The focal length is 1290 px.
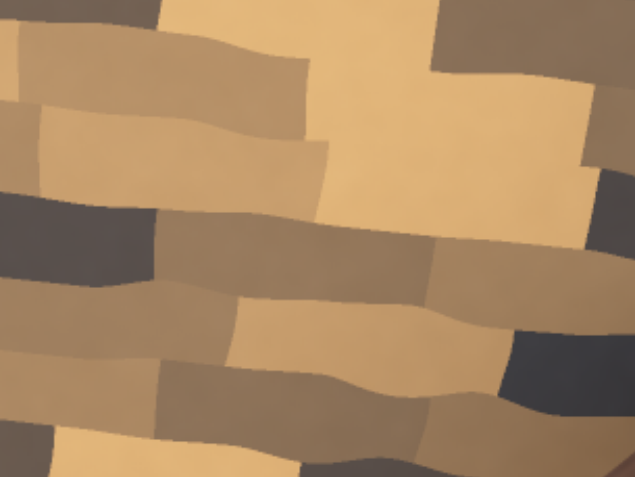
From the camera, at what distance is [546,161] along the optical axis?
15.0cm

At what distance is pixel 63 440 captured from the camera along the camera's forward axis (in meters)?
0.153

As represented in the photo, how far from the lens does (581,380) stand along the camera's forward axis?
0.156 metres

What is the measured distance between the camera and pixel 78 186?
14.7cm

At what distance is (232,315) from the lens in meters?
0.151

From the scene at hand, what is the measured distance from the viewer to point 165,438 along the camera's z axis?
154mm

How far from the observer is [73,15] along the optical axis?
14.3 centimetres

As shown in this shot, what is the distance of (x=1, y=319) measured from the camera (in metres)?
0.149

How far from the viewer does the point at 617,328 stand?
155 mm
